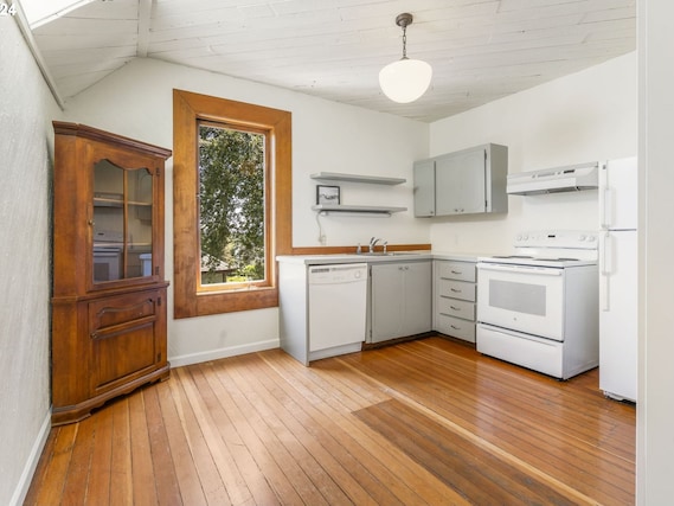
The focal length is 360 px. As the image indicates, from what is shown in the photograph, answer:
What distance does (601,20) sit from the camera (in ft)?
8.30

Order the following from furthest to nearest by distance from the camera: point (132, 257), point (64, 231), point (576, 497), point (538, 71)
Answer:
point (538, 71)
point (132, 257)
point (64, 231)
point (576, 497)

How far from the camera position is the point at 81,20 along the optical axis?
78.5 inches

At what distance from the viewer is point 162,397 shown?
255 cm

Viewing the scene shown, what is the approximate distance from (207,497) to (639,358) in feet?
5.63

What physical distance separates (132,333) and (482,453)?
235 centimetres

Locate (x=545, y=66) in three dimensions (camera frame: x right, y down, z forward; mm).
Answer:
(1870, -1665, 3230)

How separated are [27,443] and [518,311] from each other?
10.8 feet

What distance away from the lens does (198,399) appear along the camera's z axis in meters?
2.52

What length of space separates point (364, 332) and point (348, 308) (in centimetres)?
32

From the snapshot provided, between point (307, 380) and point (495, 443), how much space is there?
1398 millimetres

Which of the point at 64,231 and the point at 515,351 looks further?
the point at 515,351

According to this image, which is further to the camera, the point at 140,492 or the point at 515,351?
the point at 515,351

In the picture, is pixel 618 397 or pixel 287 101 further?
pixel 287 101

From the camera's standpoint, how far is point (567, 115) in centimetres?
342

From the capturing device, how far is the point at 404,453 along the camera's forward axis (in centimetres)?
188

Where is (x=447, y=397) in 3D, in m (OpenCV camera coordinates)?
(0.77, 1.00, 2.51)

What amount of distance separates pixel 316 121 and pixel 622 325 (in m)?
3.23

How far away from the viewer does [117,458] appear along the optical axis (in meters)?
1.86

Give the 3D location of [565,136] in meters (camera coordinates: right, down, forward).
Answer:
(2.18, -1.11, 3.44)

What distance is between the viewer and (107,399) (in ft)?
7.68

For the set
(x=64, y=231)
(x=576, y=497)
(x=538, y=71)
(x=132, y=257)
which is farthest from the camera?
(x=538, y=71)

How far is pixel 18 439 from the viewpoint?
1.59m
